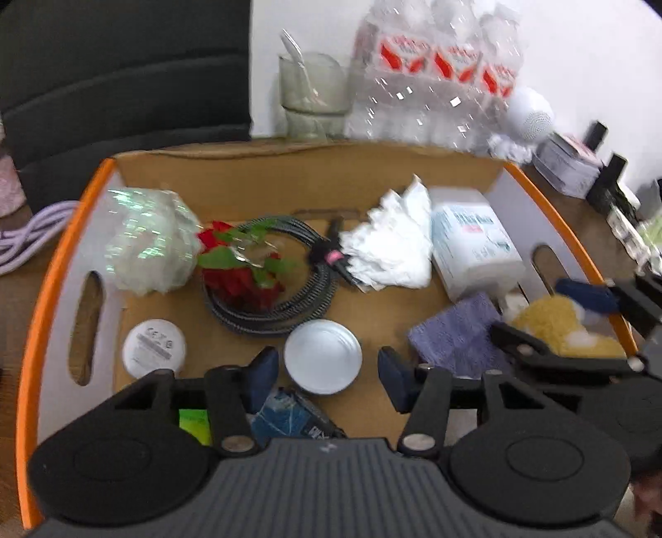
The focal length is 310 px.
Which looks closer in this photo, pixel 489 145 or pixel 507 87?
pixel 507 87

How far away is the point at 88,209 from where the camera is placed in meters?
0.133

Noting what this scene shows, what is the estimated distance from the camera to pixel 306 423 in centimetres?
13.4

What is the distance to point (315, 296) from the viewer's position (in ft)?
0.607

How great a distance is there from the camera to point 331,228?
0.227m

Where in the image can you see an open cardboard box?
(290, 166)

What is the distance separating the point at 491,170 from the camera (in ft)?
0.767

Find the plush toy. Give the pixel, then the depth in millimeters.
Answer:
[559,327], 144 millimeters

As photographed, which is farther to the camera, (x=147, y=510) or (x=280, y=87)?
(x=280, y=87)

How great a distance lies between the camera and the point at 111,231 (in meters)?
0.152

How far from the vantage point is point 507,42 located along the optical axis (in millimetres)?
230

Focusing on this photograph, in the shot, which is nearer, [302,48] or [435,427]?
[435,427]

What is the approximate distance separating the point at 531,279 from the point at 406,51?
0.235 m

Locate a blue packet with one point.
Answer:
(290,418)

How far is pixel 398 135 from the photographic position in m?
0.330

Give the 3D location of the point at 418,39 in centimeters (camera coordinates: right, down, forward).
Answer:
(8.5, -22.8, 22.4)

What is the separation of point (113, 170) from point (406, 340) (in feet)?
0.727

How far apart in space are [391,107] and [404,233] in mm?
171

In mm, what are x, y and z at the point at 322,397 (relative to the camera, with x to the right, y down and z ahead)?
(-4, 65, 159)

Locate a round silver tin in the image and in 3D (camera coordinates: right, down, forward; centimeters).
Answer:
[323, 356], at (-0.3, 4.1, 15.7)

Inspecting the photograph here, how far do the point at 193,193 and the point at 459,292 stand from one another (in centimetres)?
19.5
